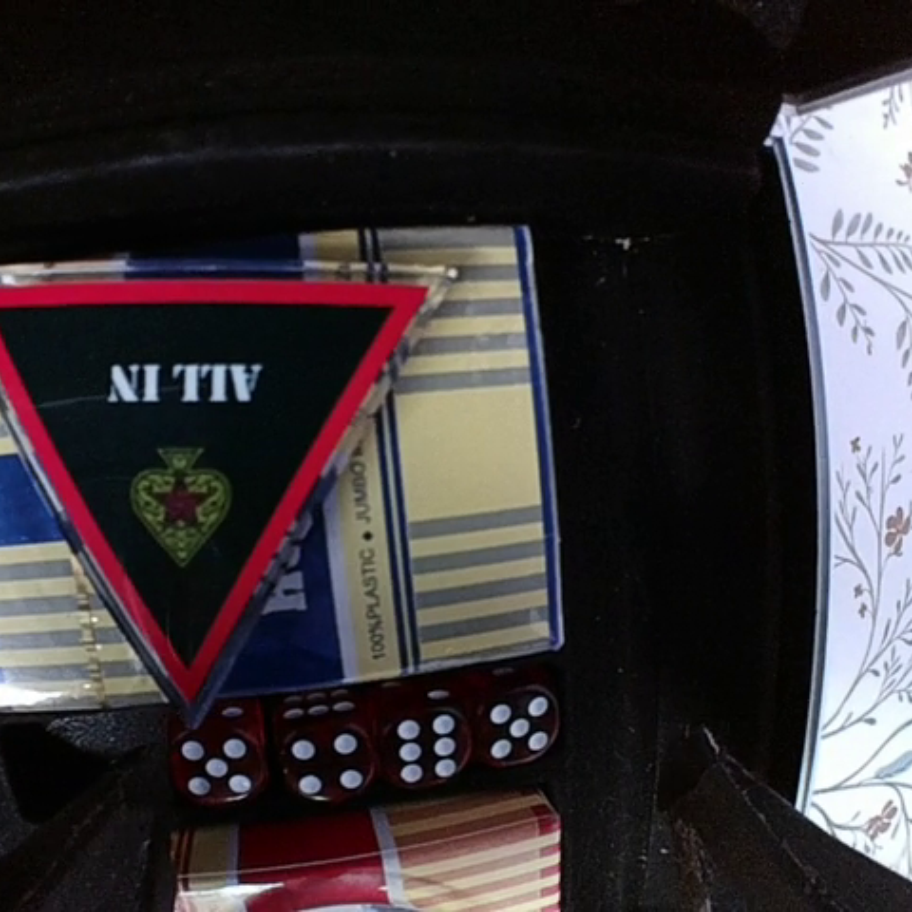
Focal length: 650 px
If the robot visits the small red die at pixel <422, 722> first and then the triangular token at pixel <177, 409>, which way does it travel between them, right or left? left
To crop this photo so the small red die at pixel <422, 722> is cut out but the triangular token at pixel <177, 409> stays in, which side should be trimmed: right or left? right
